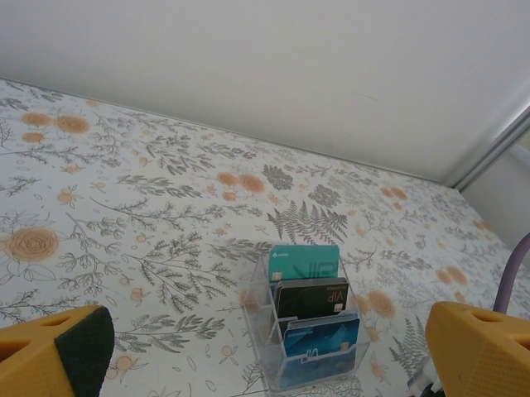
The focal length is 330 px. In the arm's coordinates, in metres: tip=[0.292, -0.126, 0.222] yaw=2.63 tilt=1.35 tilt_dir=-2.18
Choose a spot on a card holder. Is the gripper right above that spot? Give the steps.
Card holder: pixel (287, 374)
Where the gripper would land: below the picture
Offset right in the picture ~ 0.103 m
Offset up in the picture ~ 0.075 m
Picture right, in the arm's axes = (cos(yaw), sin(yaw)) = (cos(2.63), sin(2.63)) = (-0.872, 0.490)
Picture up, in the arm's axes = (-sin(yaw), cos(yaw)) = (-0.490, -0.872)
Move = offset right * picture right + offset up * picture up = 0.103 * (-0.872, 0.490) + 0.075 * (-0.490, -0.872) = (-0.127, -0.015) m
Target = tip + move = (0.292, -0.126) + (-0.127, -0.015) = (0.165, -0.141) m
Length of the move = sqrt((-0.127)**2 + (-0.015)**2) = 0.128 m
Lined up (within 0.02 m)? 0.128 >= 0.02, so no
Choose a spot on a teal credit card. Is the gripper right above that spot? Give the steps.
Teal credit card: pixel (291, 262)
Where the gripper would land: below the picture
Offset right in the picture ~ 0.094 m
Offset up in the picture ~ 0.168 m
Picture right, in the arm's axes = (cos(yaw), sin(yaw)) = (cos(2.63), sin(2.63)) = (-0.872, 0.490)
Picture up, in the arm's axes = (-sin(yaw), cos(yaw)) = (-0.490, -0.872)
Move = offset right * picture right + offset up * picture up = 0.094 * (-0.872, 0.490) + 0.168 * (-0.490, -0.872) = (-0.164, -0.100) m
Target = tip + move = (0.292, -0.126) + (-0.164, -0.100) = (0.128, -0.226) m
Length of the move = sqrt((-0.164)**2 + (-0.100)**2) = 0.192 m
Lined up (within 0.02 m)? 0.192 >= 0.02, so no
